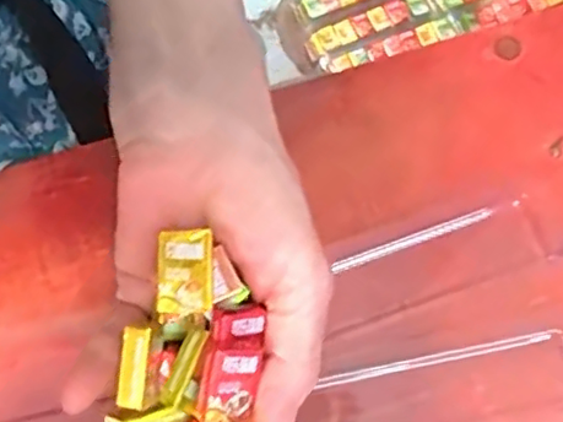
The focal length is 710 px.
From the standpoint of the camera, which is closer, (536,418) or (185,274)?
(185,274)

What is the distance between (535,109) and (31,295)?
242 millimetres

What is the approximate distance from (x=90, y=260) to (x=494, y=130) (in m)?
0.19

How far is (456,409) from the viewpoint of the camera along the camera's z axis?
290 millimetres

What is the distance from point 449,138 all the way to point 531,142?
38 mm

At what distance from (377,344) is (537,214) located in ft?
0.30

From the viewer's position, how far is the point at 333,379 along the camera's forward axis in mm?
293

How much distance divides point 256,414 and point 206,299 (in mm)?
39

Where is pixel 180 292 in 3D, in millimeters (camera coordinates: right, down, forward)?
(-30, 25, 213)

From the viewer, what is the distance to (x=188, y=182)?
0.738 ft

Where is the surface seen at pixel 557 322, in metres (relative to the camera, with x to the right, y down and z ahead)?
(0.118, 0.047, 0.299)

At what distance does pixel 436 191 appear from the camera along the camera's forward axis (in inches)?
12.39

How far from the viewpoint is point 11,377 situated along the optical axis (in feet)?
0.98

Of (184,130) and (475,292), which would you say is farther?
(475,292)

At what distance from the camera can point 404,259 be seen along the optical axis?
12.13 inches

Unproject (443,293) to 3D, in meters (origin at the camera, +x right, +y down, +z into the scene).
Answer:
(0.070, 0.036, 0.303)

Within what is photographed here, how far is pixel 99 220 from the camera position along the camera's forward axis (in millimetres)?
317

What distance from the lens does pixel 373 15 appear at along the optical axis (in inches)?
27.94

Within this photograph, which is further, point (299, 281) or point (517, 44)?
point (517, 44)

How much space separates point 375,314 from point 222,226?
0.345 ft

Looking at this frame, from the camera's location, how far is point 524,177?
315mm

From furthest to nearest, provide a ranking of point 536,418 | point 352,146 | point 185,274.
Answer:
point 352,146 → point 536,418 → point 185,274

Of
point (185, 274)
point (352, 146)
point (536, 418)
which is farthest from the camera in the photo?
point (352, 146)
